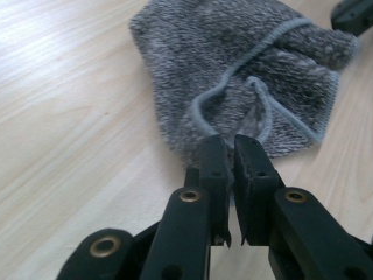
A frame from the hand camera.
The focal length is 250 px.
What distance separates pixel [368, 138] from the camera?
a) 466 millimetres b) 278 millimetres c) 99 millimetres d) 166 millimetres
d
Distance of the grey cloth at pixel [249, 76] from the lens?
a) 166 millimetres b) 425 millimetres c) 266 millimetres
a
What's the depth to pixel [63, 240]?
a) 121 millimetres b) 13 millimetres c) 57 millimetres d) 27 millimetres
a
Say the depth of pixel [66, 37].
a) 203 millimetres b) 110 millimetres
a
